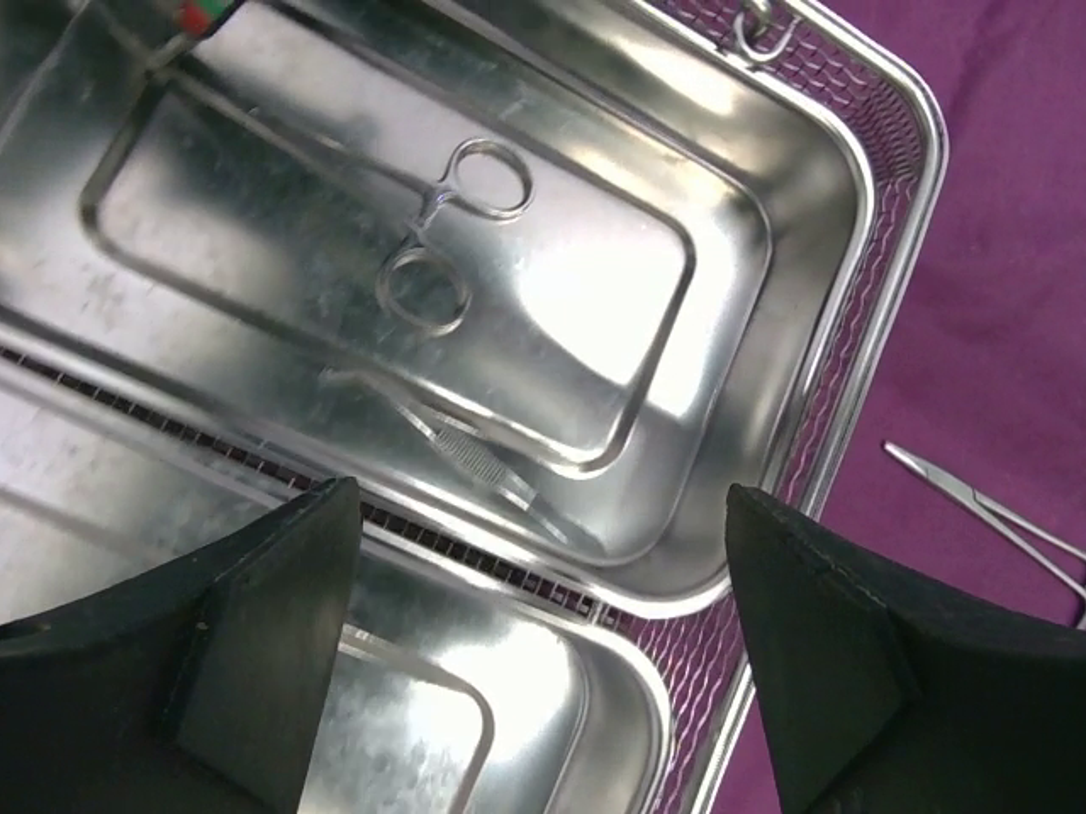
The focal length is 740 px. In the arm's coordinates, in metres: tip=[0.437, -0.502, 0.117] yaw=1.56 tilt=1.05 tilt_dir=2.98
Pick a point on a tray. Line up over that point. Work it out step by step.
Tray: pixel (16, 496)
Where the gripper would land: (480, 509)
Offset right in the image: about -0.125 m
Offset up in the image: about 0.003 m
Image right, in the arm's axes = (cos(yaw), sin(yaw)) = (cos(1.56), sin(1.56)) = (0.011, 1.000)
Image up, in the arm's axes = (-sin(yaw), cos(yaw)) = (-1.000, 0.011)
Move = offset right * image right + offset up * image up = -0.125 * (0.011, 1.000) + 0.003 * (-1.000, 0.011) = (-0.004, -0.125) m
Goal = tip + move = (0.437, -0.502) + (-0.004, -0.125) = (0.433, -0.627) m
Distance to move = sqrt((-0.004)^2 + (-0.125)^2) = 0.125 m
Lined up to begin with (within 0.02 m)? 0.125 >= 0.02, so no
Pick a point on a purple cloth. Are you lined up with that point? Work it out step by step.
Purple cloth: pixel (1074, 380)
Where the gripper would land: (480, 509)
Offset right in the image: about 0.249 m
Offset up in the image: about 0.053 m
Image right, in the arm's axes = (cos(yaw), sin(yaw)) = (cos(1.56), sin(1.56)) = (0.011, 1.000)
Image up, in the arm's axes = (-sin(yaw), cos(yaw)) = (-1.000, 0.011)
Move = offset right * image right + offset up * image up = 0.249 * (0.011, 1.000) + 0.053 * (-1.000, 0.011) = (-0.050, 0.250) m
Goal = tip + move = (0.437, -0.502) + (-0.050, 0.250) = (0.387, -0.252) m
Distance to move = sqrt((-0.050)^2 + 0.250^2) = 0.255 m
Lined up (within 0.02 m)? 0.255 >= 0.02, so no
